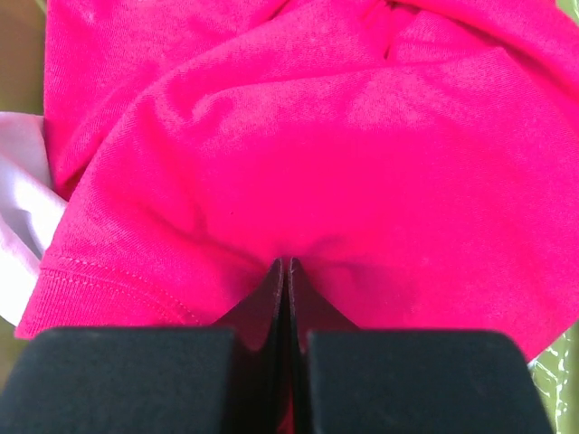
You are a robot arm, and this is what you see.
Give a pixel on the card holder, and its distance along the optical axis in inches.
I can't find the card holder in this picture.
Work out how far the crimson shirt at (317, 136) is from the camera's viewpoint. [inches] Reply in plain English.
Roughly 5.4 inches.
